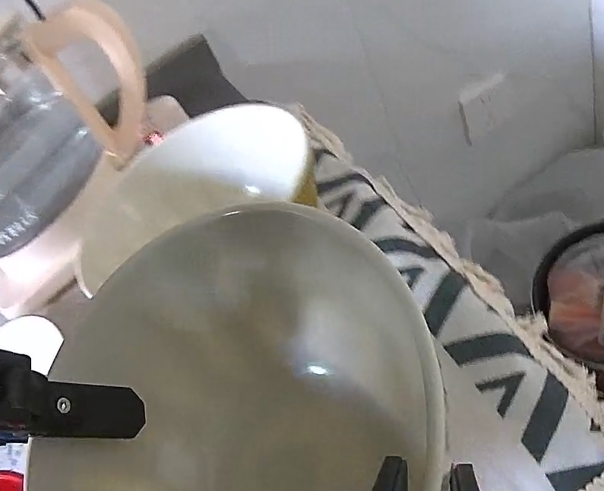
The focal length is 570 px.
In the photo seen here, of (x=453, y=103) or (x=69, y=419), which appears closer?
(x=69, y=419)

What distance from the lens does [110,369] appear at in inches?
7.15

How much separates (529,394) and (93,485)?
0.19 m

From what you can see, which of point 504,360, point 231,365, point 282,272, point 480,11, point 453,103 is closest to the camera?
point 282,272

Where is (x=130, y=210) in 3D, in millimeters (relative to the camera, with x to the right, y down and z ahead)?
(-112, -25, 357)

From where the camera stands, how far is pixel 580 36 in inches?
30.71

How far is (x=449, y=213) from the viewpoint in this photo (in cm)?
88.0

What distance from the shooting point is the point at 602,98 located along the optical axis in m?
0.85

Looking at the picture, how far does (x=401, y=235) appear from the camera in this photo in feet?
1.05

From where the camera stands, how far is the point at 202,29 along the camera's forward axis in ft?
1.84

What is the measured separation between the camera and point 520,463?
21.6 centimetres

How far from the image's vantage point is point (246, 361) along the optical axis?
0.19 meters

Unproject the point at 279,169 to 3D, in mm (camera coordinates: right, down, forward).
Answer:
(-14, -45, 333)

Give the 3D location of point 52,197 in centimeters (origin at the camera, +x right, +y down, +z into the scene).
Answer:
(-19.0, -4.2, 39.9)

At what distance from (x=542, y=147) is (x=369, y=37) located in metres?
0.41

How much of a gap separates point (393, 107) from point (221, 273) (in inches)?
23.33

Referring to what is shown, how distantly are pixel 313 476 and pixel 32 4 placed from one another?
490 millimetres

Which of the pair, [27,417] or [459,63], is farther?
[459,63]

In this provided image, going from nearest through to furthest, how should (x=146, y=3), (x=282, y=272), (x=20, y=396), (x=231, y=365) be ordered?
(x=20, y=396)
(x=282, y=272)
(x=231, y=365)
(x=146, y=3)

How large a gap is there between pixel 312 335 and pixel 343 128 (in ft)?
1.84

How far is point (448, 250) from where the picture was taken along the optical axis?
0.32 m

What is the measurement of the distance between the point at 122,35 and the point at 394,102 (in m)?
0.42
